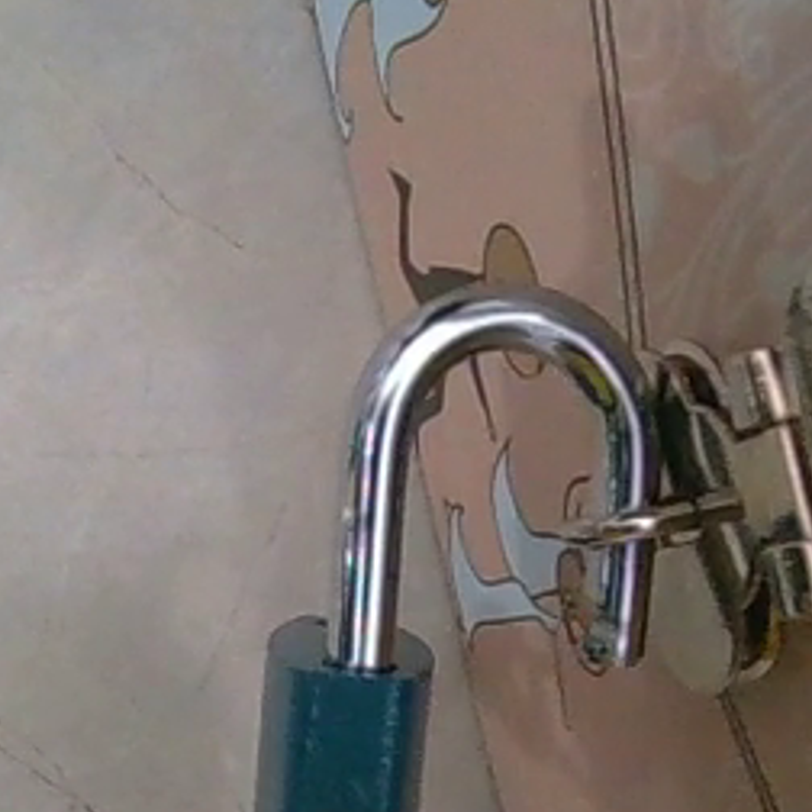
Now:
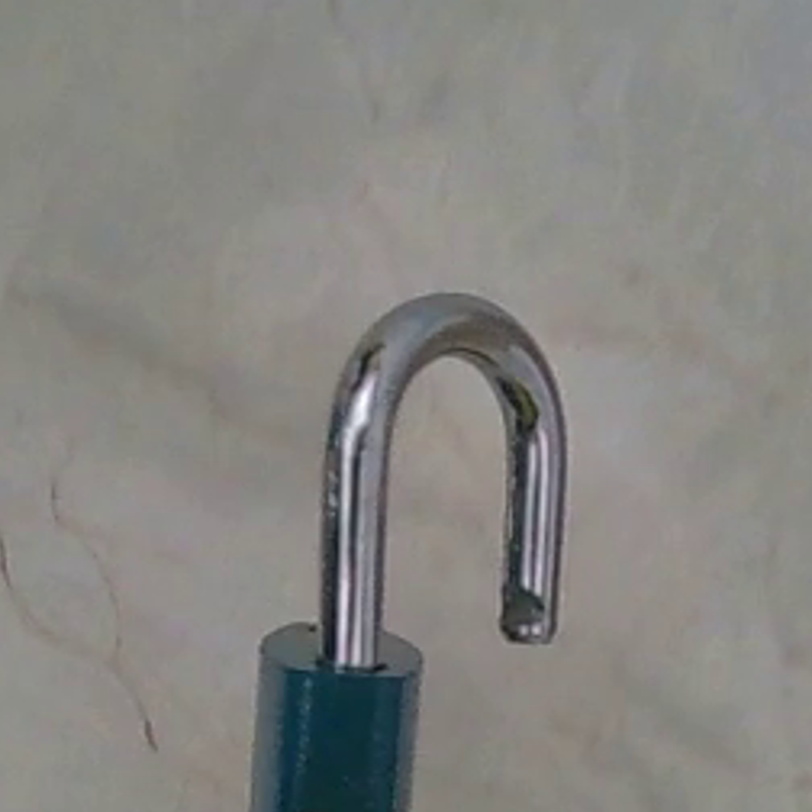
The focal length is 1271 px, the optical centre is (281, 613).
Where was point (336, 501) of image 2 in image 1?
moved
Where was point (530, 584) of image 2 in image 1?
moved
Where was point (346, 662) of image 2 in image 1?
moved
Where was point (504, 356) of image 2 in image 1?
moved
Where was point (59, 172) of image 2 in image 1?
out of view
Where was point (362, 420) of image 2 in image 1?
moved
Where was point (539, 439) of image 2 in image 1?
moved
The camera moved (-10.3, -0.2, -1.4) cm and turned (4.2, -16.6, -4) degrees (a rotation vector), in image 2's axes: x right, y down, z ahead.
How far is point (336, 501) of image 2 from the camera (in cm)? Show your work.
Same point in image 1: it moved, so can't triangulate
Estimated depth ≈ 7.6 cm
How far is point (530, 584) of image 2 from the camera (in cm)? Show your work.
Same point in image 1: it moved, so can't triangulate
Estimated depth ≈ 8.7 cm
